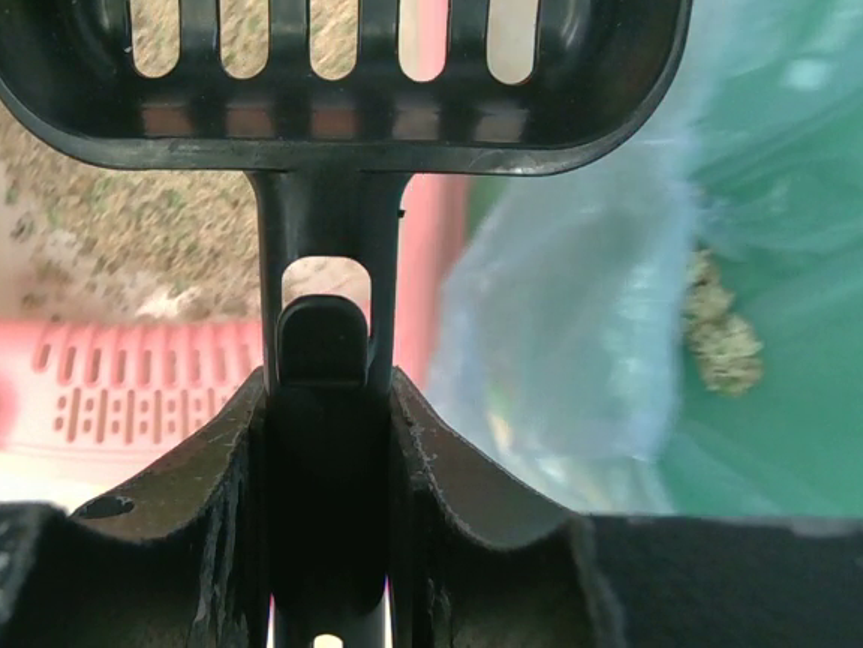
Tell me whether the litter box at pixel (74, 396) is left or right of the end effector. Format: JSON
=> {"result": "left"}
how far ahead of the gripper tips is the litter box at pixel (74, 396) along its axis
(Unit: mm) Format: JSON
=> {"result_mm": 80}
